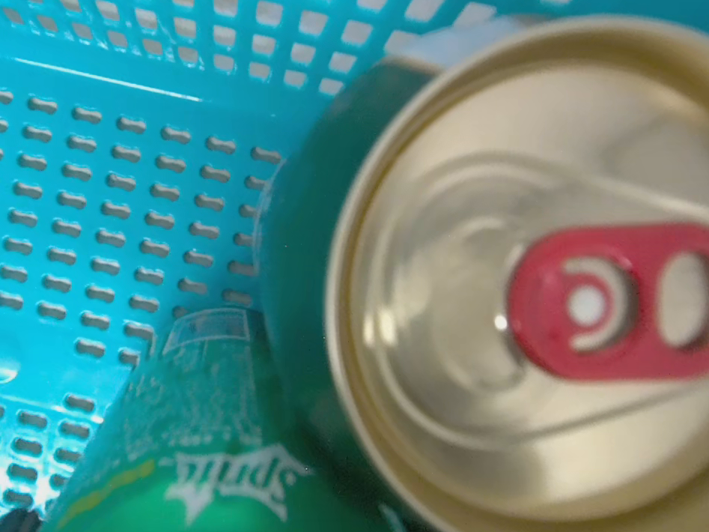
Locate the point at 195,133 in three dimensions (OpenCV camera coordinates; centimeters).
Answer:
(-5.2, -4.0, 15.5)

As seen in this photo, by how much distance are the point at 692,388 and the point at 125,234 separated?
0.467 ft

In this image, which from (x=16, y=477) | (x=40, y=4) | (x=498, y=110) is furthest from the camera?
(x=16, y=477)

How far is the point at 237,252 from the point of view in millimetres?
163

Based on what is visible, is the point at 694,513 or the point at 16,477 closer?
the point at 694,513

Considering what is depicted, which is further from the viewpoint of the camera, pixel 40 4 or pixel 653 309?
pixel 40 4

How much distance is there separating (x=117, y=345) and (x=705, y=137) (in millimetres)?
154

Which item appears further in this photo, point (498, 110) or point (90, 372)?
point (90, 372)

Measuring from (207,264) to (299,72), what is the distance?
0.066m

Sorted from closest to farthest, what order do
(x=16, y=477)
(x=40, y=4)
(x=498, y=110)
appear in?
(x=498, y=110), (x=40, y=4), (x=16, y=477)

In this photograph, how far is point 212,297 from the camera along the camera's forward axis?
0.535 ft

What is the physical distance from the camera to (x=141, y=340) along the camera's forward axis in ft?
0.523

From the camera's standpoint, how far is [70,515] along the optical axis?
0.063m

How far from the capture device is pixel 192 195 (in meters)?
0.157

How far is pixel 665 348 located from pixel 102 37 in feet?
0.501

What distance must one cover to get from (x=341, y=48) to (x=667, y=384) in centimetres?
10.3

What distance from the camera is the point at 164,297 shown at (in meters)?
0.160

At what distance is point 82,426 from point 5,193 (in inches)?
3.11

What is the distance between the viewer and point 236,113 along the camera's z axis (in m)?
0.156

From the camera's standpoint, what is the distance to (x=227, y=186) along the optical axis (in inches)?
6.28

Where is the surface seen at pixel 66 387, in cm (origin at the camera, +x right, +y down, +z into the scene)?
(-9.8, 4.0, 15.6)

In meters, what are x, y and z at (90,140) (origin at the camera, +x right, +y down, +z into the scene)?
(-0.087, -0.039, 0.149)

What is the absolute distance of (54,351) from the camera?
0.153 meters
